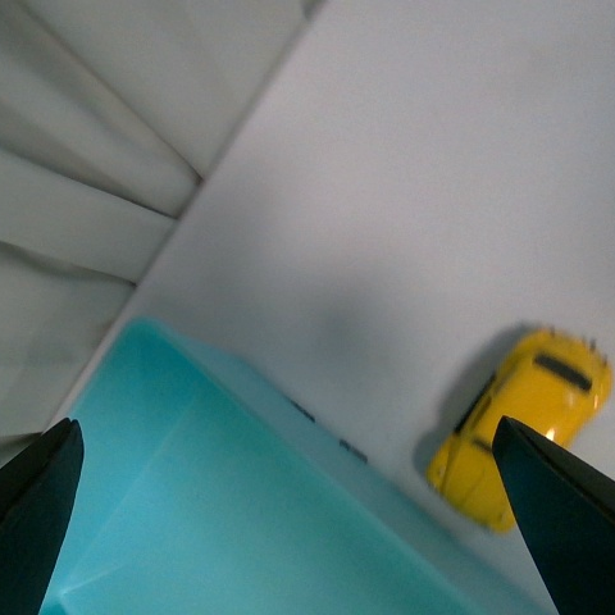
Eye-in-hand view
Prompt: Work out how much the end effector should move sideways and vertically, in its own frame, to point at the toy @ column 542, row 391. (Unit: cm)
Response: You'd move 13.4 centimetres right and 7.9 centimetres down.

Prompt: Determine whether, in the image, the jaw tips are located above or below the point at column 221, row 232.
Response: In the image, the jaw tips are below the point at column 221, row 232.

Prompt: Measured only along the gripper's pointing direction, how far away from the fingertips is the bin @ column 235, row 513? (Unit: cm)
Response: 13.9 centimetres from the fingertips.

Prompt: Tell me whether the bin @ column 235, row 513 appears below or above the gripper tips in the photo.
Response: In the photo, the bin @ column 235, row 513 is below the gripper tips.

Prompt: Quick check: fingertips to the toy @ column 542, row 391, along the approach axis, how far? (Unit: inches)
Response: 4.2 inches more.

